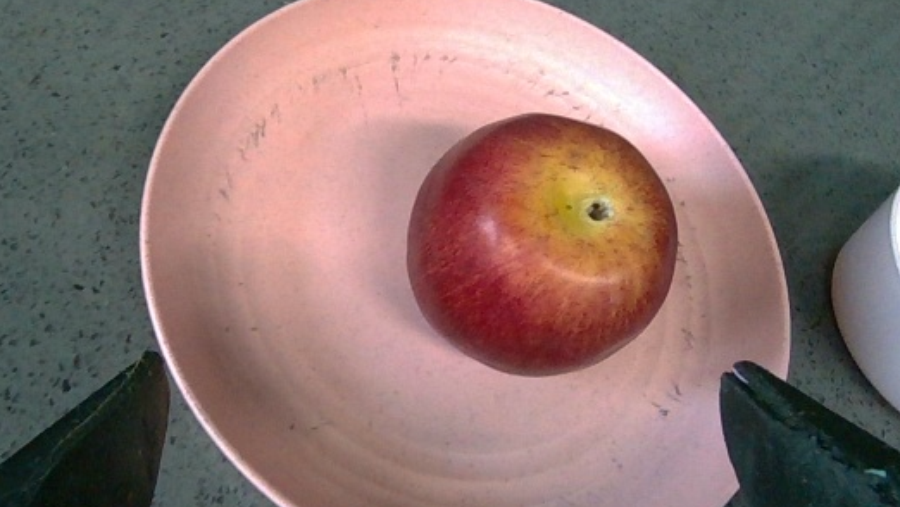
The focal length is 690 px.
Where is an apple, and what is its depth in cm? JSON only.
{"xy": [542, 235], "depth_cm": 18.3}
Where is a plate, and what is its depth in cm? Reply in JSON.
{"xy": [450, 469], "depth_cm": 21.4}
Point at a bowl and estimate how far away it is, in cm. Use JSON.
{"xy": [880, 275], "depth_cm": 25.0}
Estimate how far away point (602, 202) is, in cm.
18.8
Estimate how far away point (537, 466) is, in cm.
22.0
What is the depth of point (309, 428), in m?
0.21
